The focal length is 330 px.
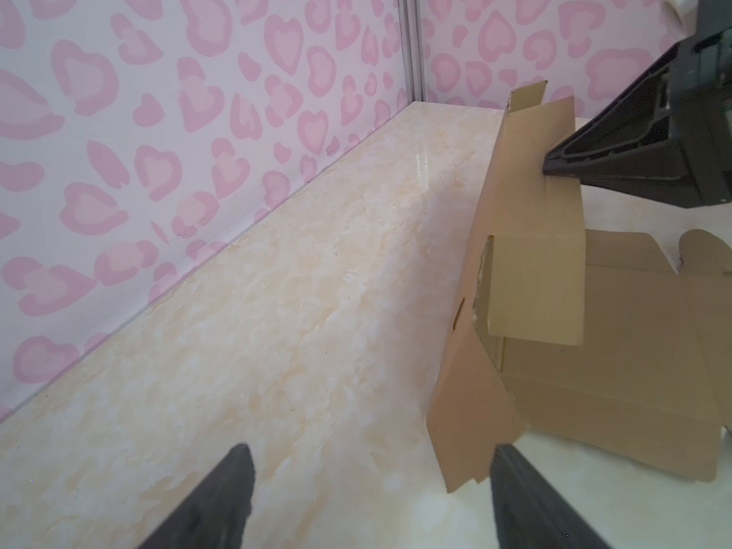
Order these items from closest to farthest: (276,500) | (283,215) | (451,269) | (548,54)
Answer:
(276,500)
(451,269)
(283,215)
(548,54)

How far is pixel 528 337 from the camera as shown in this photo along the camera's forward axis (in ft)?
0.590

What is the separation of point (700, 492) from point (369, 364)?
25.0cm

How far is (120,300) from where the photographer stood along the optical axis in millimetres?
458

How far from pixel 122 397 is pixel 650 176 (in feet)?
1.598

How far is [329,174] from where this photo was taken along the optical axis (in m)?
0.596

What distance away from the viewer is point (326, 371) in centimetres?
33.1

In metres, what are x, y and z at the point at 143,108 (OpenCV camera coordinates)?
(-0.274, -0.192, 0.410)

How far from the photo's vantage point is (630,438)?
0.748 feet

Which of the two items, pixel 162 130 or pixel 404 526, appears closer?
pixel 404 526

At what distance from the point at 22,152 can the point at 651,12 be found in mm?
823

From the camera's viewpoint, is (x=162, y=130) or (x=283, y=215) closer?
(x=162, y=130)

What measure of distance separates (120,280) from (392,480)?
1.400 ft

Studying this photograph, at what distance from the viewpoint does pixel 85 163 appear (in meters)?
0.386

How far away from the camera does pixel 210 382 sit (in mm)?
352

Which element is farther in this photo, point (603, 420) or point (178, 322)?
point (178, 322)

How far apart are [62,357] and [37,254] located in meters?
0.130

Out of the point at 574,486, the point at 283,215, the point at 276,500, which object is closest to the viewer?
the point at 574,486

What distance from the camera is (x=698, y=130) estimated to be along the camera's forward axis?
0.432ft

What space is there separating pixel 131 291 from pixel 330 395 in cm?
34.0

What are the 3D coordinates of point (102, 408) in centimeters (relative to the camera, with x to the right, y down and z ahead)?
(-28.4, 13.6, 35.9)

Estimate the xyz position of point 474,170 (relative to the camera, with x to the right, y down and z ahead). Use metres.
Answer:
(0.169, -0.152, 0.510)

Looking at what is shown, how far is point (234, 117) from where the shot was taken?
0.494 metres
